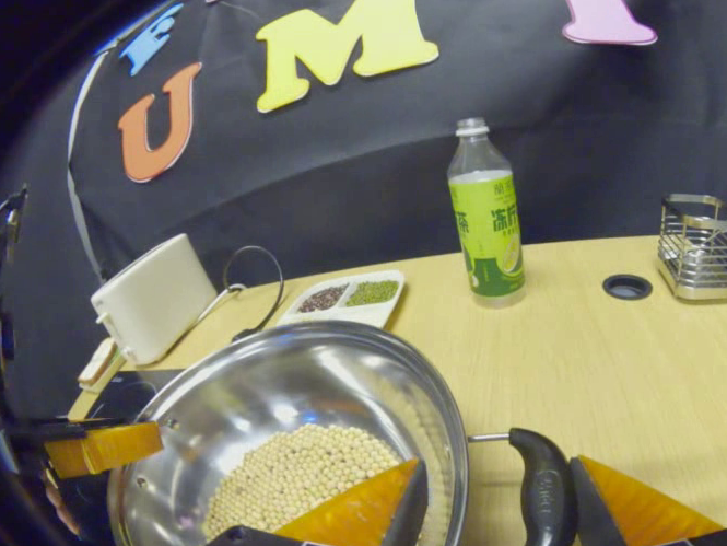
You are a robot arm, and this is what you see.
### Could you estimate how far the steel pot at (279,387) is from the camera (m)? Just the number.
0.266

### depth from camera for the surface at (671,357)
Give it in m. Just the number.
0.189

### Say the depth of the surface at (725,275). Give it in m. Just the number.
0.204

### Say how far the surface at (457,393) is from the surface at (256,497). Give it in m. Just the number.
0.189

